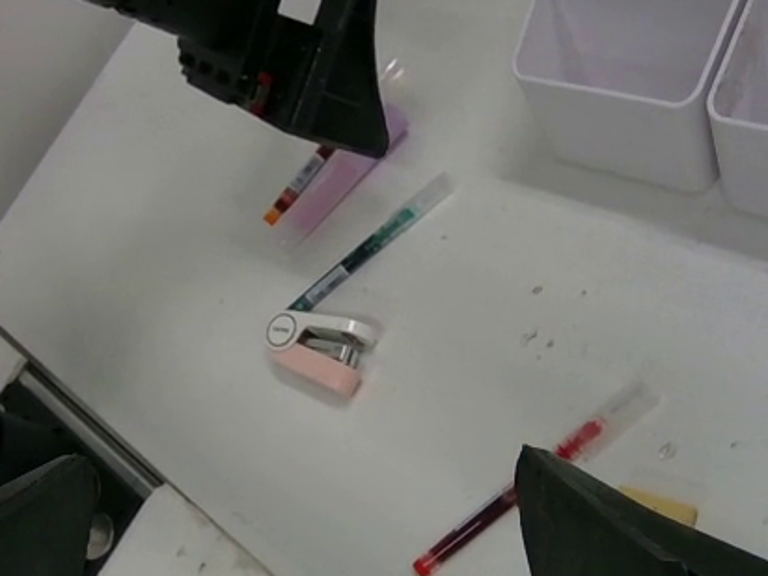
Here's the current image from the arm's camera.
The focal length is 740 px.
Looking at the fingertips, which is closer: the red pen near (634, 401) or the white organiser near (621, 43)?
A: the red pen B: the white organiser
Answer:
A
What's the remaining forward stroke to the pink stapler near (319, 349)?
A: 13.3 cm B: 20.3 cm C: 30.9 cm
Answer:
B
